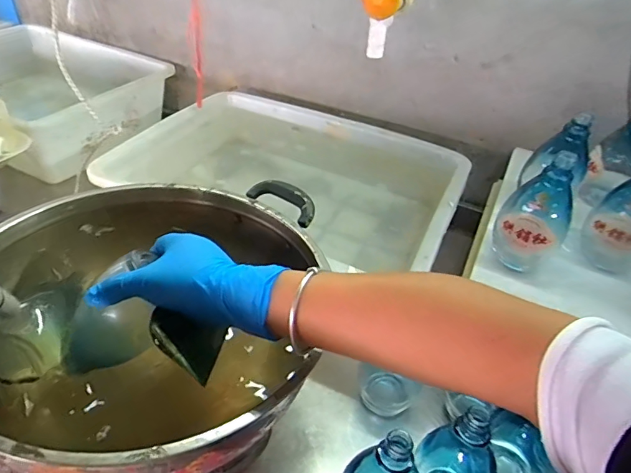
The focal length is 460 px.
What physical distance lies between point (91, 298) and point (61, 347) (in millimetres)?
90

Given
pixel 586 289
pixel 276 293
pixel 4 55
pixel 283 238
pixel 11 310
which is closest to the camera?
pixel 276 293

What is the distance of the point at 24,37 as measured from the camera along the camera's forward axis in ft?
3.578

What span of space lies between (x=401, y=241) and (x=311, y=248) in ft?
0.928

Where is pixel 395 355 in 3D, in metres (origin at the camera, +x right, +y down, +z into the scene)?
(0.051, 0.076, 0.296)

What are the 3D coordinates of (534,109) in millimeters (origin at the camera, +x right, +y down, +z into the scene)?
(366, -214, 789)

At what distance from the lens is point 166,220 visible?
21.63 inches

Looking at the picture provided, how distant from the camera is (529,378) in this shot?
0.264 meters

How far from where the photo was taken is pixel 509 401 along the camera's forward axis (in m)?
0.277

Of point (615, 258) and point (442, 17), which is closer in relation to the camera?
point (615, 258)

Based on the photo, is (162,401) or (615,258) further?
(615,258)

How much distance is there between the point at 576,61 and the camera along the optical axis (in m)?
0.710

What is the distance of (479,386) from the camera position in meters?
0.280

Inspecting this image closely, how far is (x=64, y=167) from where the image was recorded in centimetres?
84.8

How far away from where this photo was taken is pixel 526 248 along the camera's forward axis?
548 millimetres

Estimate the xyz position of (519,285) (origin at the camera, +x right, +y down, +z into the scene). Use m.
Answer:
(0.248, 0.060, 0.572)

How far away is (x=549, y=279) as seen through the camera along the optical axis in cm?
58.9

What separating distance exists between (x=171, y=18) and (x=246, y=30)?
17.1 centimetres

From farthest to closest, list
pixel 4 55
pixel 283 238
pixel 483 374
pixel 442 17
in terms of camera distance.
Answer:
pixel 4 55 → pixel 442 17 → pixel 283 238 → pixel 483 374

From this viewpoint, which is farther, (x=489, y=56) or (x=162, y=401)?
(x=489, y=56)

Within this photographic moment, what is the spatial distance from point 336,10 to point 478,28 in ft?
0.775

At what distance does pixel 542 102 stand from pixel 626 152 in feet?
0.498

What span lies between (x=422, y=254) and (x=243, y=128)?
0.459 metres
